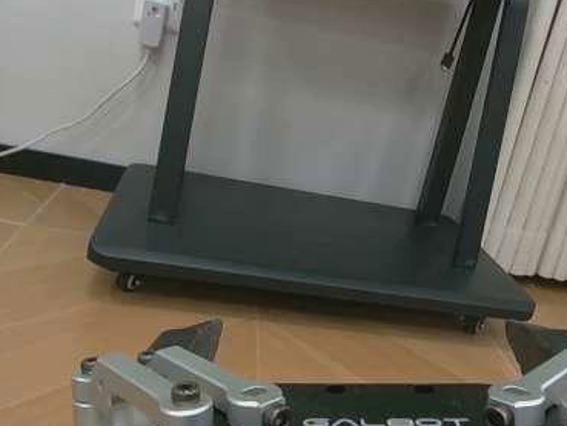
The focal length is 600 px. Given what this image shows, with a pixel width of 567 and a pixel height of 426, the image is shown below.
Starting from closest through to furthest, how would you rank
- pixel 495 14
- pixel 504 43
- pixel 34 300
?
pixel 34 300 → pixel 504 43 → pixel 495 14

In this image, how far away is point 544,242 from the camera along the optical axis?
4.069 feet

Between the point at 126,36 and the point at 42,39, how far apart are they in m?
0.160

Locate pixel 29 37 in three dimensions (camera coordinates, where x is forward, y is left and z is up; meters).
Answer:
(1.197, 0.489, 0.341)

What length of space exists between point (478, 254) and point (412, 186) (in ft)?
0.867

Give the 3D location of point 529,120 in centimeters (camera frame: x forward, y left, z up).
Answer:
(115.2, -49.0, 18.3)

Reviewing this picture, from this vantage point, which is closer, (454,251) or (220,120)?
(454,251)

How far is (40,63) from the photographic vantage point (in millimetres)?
1214

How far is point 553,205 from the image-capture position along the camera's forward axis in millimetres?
1216

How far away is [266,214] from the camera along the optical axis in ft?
3.640

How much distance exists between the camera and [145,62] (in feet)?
3.988

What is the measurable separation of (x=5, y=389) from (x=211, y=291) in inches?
14.13

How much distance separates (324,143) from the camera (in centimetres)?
128.8

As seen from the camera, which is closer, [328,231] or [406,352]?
[406,352]

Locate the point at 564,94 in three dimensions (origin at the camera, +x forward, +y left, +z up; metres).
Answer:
(1.134, -0.555, 0.233)

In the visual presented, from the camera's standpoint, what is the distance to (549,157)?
3.857ft

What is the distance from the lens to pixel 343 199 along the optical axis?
4.233ft

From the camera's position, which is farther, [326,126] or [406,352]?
[326,126]

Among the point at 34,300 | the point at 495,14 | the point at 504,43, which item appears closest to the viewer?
the point at 34,300

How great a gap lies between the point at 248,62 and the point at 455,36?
0.417 m

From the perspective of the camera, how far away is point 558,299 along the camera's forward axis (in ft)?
4.029

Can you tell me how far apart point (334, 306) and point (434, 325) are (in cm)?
17.4

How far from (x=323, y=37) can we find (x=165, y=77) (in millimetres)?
329
